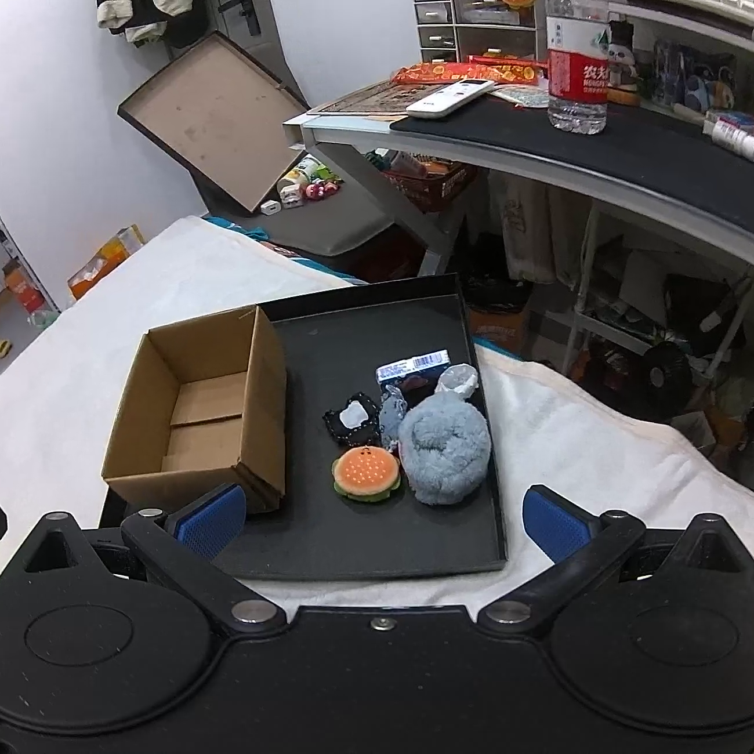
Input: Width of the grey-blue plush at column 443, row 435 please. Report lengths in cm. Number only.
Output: 7.4
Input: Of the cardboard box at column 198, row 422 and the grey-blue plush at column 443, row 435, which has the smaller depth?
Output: grey-blue plush
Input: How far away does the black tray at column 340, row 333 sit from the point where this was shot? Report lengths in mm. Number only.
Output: 517
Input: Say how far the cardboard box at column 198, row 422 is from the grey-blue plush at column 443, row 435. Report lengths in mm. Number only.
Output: 280
